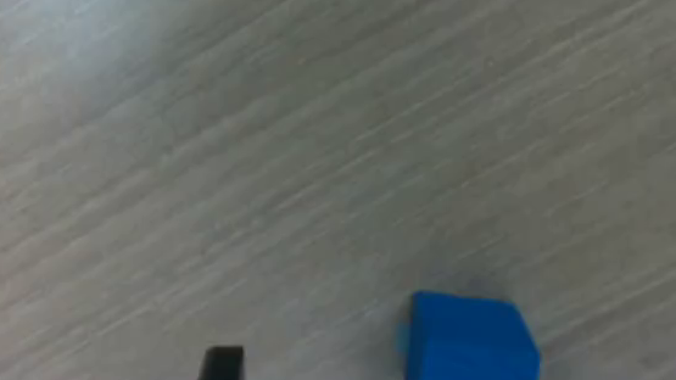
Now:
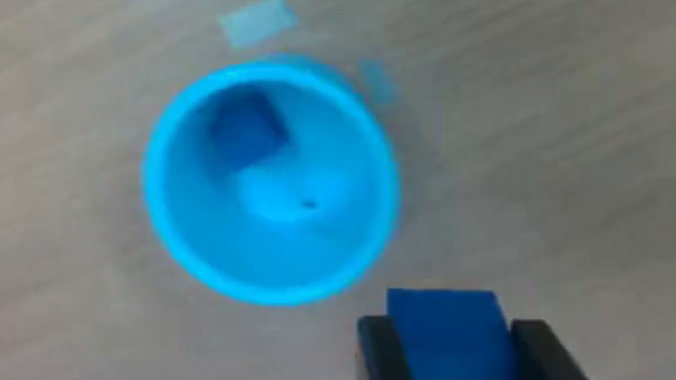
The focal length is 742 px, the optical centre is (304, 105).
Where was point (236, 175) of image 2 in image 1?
out of view
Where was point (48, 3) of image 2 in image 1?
out of view
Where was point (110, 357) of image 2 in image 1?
out of view
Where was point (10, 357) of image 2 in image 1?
out of view
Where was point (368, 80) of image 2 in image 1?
out of view
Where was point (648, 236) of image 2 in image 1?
out of view
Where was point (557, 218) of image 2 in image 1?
out of view
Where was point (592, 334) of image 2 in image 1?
out of view
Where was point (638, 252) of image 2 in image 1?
out of view
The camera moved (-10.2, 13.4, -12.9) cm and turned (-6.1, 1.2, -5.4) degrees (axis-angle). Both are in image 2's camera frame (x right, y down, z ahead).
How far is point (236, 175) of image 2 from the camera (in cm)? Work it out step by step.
Match in image 1: out of view, so can't triangulate
Estimated depth: about 35.8 cm
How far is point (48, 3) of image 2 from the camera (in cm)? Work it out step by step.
Match in image 1: out of view, so can't triangulate
Estimated depth: about 35.4 cm
